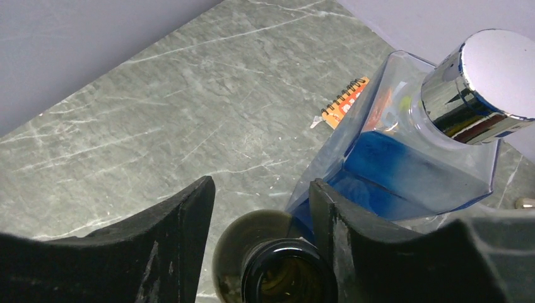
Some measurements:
> Determine the left-right offset of the blue bottle at (405, 158) from the fingertips.
6.3 cm to the right
> from the fingertips, is the brown bottle at (255, 271) under 11 cm away
Yes or no?
Yes
> How far to the side of the end effector does the small orange notebook lie?
10.0 cm to the right
